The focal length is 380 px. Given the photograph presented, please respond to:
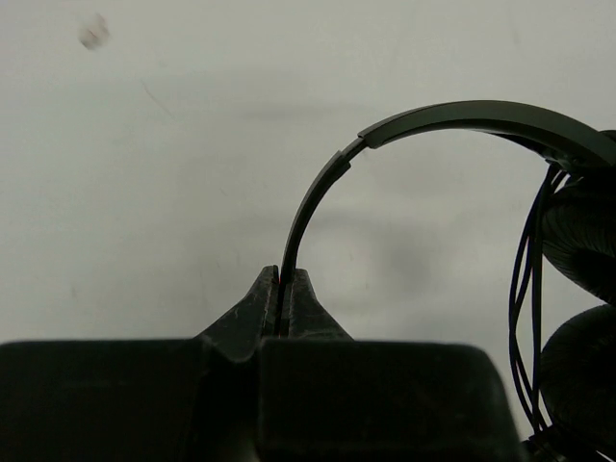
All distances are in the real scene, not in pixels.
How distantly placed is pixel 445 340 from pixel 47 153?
382mm

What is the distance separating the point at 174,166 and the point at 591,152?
0.298m

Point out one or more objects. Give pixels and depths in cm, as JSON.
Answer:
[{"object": "thin black headband", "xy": [462, 115], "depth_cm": 11.2}]

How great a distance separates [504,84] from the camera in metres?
0.334

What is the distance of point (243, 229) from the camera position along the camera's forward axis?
0.324 m

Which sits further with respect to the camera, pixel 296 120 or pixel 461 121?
pixel 296 120

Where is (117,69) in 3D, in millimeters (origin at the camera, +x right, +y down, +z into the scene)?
(-168, -151, 344)

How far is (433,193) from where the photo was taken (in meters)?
0.324

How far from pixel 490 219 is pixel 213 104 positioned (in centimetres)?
26.2

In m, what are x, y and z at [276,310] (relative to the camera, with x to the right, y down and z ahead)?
(-0.006, 0.020, 0.102)

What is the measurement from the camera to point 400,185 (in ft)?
1.068

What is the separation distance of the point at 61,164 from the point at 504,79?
404mm

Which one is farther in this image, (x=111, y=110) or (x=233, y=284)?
(x=111, y=110)

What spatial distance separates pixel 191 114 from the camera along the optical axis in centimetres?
33.7

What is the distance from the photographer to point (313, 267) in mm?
319

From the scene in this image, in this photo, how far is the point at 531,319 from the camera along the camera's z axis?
295 mm

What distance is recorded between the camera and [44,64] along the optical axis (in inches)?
13.61

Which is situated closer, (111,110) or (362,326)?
(362,326)
